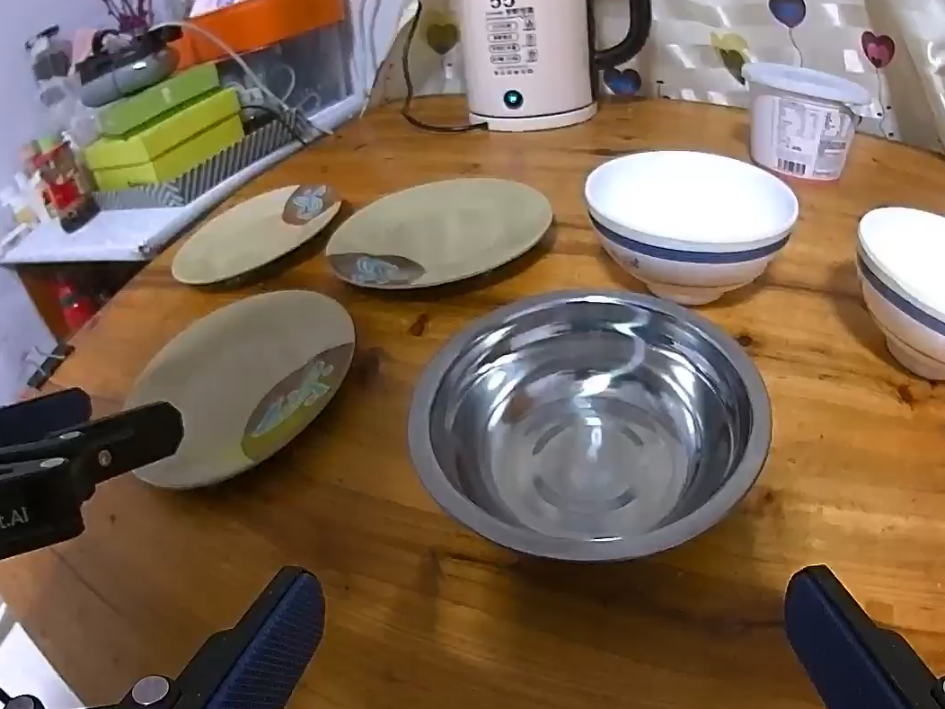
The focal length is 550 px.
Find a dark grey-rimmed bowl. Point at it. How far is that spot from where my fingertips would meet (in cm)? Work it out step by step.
Where the fingertips would meet: pixel (555, 563), depth ≈ 12.9 cm
Dark grey-rimmed bowl: pixel (578, 422), depth ≈ 23.1 cm
Ahead = object depth - fingertip depth = 23.1 - 12.9 = 10.2 cm
Right of the fingertips ≈ 1.1 cm
Down from the fingertips ≈ -3.2 cm
Distance = sqrt(ahead^2 + right^2 + down^2) = sqrt(10.2^2 + 1.1^2 + (-3.2)^2) = 10.7 cm
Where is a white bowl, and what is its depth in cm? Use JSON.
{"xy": [668, 196], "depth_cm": 29.2}
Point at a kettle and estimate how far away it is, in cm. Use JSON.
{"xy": [534, 57], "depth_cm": 46.6}
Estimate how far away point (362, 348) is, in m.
0.288
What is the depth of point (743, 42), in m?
0.552
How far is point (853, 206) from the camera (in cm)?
38.3
